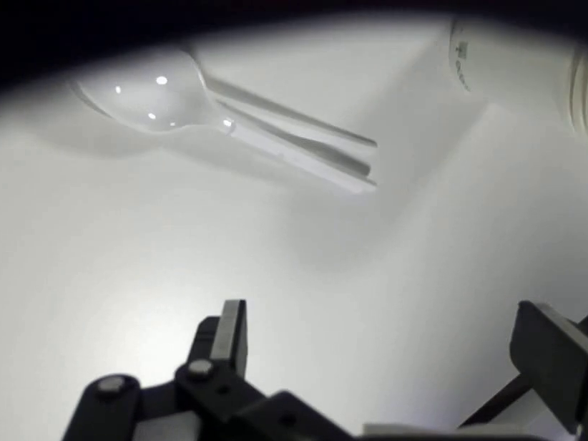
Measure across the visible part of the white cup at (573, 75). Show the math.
Real size ~ 3.2 cm
Edges: (551, 123), (585, 49)
Apparent size = sqrt((585 - 551)**2 + (123 - 49)**2) = 81 px
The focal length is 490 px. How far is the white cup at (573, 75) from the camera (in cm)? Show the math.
Distance = focal length * real size / apparent size = 490 * 3.2 / 81 = 19.4 cm
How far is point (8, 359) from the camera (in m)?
0.251
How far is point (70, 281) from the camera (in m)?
0.246
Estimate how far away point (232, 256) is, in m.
0.273
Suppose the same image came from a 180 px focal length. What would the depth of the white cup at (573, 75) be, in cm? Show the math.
Distance = focal length * real size / apparent size = 180 * 3.2 / 81 = 7.1 cm
